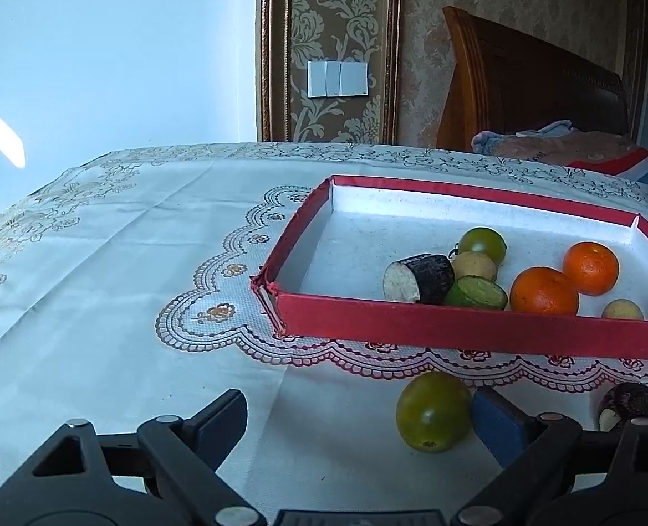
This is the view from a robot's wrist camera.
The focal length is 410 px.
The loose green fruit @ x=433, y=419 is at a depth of 147 mm.
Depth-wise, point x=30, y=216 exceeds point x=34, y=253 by 93 mm.
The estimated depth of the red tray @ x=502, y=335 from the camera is 201 mm.
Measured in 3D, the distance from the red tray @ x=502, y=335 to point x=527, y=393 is 34 mm.
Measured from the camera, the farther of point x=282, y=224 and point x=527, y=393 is point x=282, y=224.
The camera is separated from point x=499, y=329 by 198 mm.
